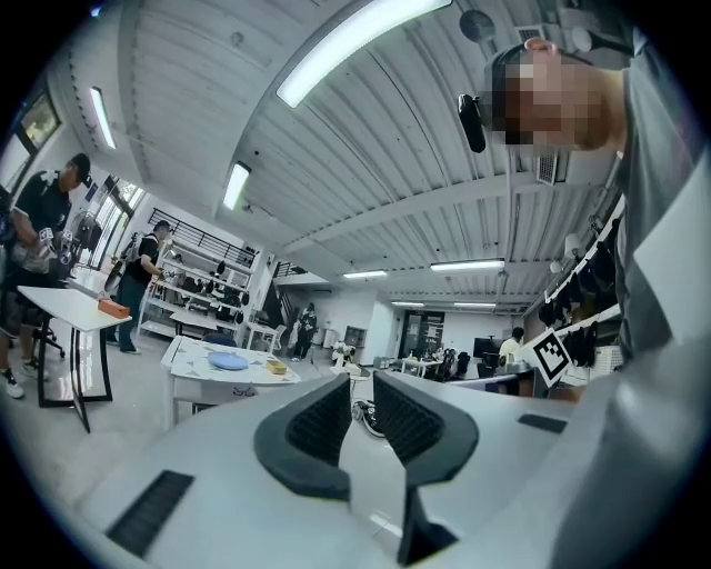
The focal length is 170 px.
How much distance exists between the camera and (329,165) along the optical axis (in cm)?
171.1

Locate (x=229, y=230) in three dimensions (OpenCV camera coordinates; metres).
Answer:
(-3.014, -1.369, 3.264)

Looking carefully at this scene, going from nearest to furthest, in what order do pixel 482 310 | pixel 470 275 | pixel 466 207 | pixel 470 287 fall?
pixel 466 207, pixel 470 275, pixel 470 287, pixel 482 310

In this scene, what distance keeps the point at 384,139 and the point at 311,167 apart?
37.54 inches

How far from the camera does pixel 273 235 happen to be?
12.141 ft

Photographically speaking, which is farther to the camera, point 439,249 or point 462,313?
point 462,313

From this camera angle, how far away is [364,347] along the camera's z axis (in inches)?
205.49

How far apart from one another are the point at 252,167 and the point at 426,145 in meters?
2.194

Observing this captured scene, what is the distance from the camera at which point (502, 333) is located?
181.38 inches

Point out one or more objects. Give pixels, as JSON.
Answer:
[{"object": "table", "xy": [189, 381]}]

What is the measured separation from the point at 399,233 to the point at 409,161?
52.47 inches

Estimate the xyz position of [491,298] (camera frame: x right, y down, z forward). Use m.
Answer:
(3.894, 0.280, 4.147)

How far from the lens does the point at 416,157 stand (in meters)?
1.421

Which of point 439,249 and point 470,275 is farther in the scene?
point 470,275

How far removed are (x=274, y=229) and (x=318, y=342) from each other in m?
4.050

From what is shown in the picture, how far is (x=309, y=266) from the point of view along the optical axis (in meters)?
4.744

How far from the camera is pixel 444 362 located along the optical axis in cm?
391.5

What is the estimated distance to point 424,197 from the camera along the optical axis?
1.810 meters
